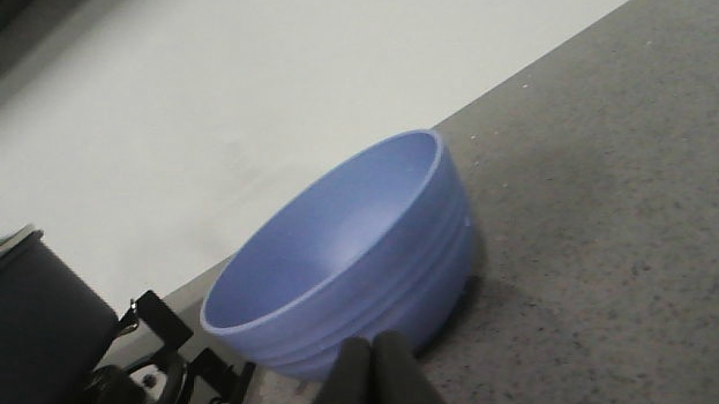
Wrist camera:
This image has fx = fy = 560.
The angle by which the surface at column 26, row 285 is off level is 88 deg.
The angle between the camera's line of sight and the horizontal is 17 deg.
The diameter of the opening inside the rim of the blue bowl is 15.4 cm.
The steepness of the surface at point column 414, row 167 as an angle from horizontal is 74 deg.
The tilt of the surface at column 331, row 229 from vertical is 21 deg.
